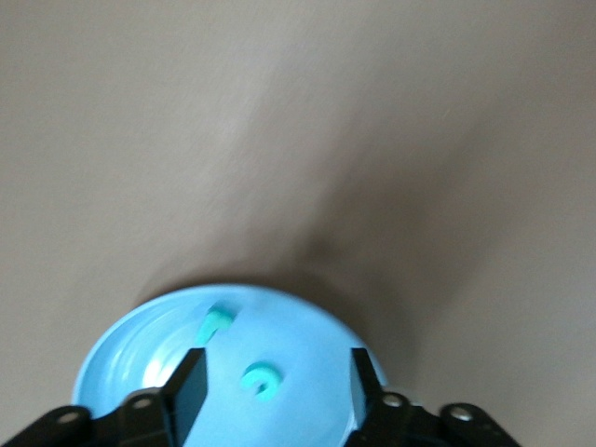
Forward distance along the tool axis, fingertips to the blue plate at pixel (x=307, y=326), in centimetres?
5.5 centimetres
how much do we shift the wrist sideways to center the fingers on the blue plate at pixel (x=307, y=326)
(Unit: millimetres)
right: 14 millimetres
